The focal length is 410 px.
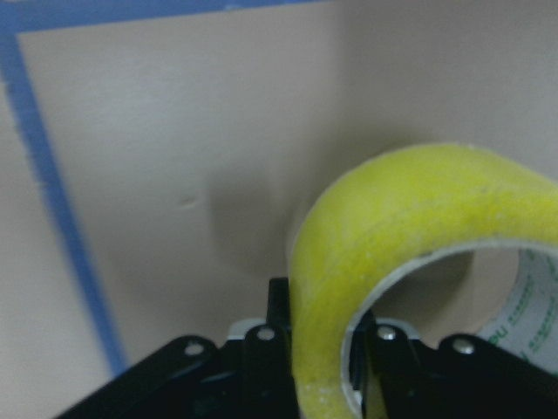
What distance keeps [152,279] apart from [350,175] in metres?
0.089

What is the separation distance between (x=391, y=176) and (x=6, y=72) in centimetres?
12.8

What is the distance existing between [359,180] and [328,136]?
0.027 m

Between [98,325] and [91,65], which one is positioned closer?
[91,65]

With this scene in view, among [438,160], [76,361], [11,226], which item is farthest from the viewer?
[76,361]

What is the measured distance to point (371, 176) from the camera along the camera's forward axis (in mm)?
129

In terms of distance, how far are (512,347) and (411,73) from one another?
0.122 meters

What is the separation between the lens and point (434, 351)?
0.108 meters

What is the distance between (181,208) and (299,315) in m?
0.065

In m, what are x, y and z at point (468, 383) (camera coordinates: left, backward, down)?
(-0.043, -0.097, 0.042)

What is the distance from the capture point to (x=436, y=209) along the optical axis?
0.344ft

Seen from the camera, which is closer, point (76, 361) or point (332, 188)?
point (332, 188)

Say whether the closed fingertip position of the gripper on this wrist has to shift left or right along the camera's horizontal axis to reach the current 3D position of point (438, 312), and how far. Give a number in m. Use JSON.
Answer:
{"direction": "right", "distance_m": 0.061}

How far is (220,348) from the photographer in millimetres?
109

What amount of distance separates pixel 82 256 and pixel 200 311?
0.169 feet

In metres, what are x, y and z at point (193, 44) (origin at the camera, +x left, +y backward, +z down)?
(0.031, -0.135, -0.054)

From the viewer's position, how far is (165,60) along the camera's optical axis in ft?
0.445

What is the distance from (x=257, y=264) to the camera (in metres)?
0.168

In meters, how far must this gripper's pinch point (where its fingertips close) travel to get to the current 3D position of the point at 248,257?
0.033

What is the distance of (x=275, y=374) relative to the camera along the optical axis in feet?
0.297

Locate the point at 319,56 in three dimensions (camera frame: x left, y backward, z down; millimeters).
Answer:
(-12, -141, -52)

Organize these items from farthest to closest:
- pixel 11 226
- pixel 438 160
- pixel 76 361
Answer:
1. pixel 76 361
2. pixel 11 226
3. pixel 438 160

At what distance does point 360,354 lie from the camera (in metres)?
0.119

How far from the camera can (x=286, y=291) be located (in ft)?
0.474

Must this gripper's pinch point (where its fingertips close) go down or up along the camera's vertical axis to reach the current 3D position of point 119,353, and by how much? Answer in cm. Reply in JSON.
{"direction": "down", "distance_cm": 2.4}

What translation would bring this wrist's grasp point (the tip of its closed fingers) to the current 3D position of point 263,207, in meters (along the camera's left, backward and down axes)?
(0.020, 0.000, -0.039)

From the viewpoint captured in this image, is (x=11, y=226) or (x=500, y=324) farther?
(x=500, y=324)
